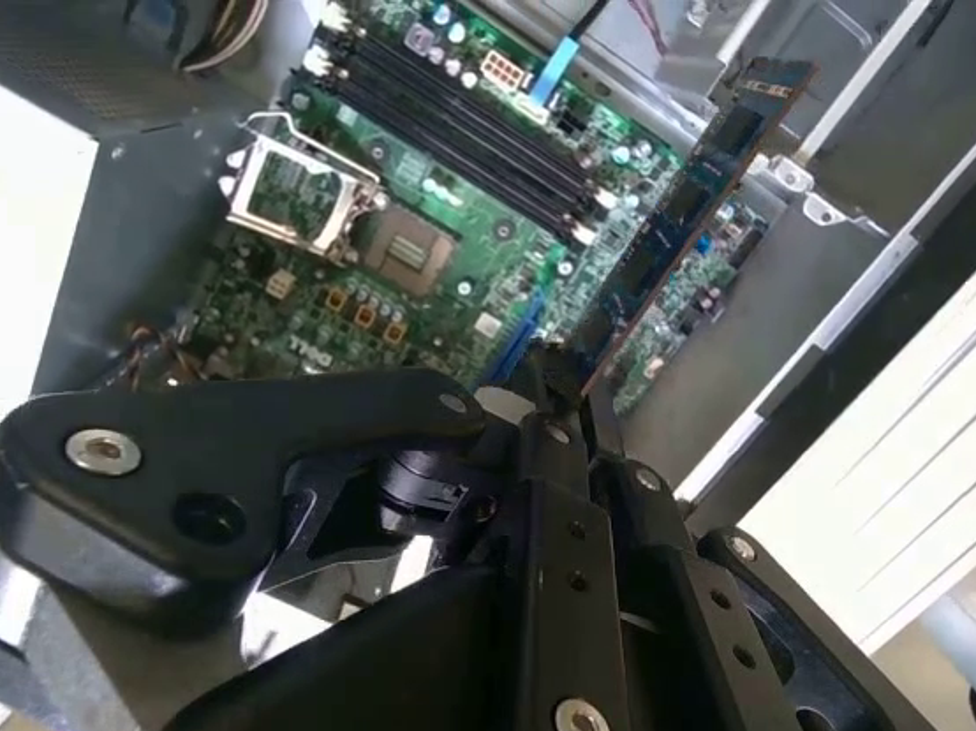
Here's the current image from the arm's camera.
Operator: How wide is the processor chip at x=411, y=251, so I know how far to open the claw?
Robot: Close to 0.040m.
